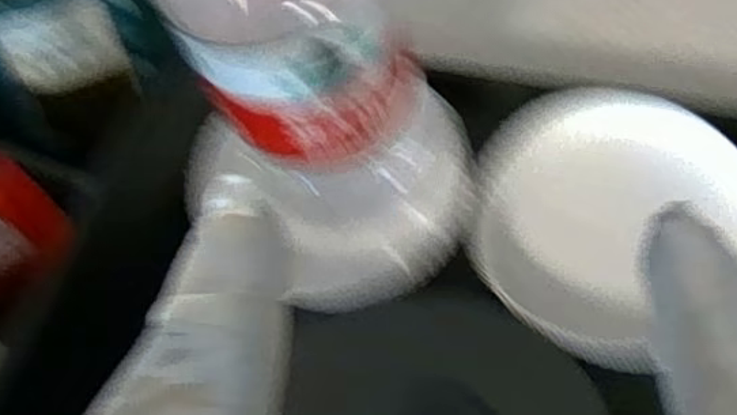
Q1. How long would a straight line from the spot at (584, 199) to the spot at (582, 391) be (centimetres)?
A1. Around 7.7 cm.

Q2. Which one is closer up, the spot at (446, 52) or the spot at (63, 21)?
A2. The spot at (63, 21) is nearer the lens.

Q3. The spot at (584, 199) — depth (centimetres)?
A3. Its depth is about 32.3 cm.

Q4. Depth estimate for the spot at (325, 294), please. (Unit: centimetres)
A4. About 31.3 cm from the camera.

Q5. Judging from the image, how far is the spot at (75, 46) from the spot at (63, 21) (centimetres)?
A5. Best guess: 1.0 cm.

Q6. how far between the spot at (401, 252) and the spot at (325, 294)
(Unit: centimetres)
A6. roughly 3.2 cm

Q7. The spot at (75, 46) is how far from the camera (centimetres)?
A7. It's about 31.6 cm away.

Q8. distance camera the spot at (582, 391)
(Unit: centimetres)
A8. About 27.9 cm.

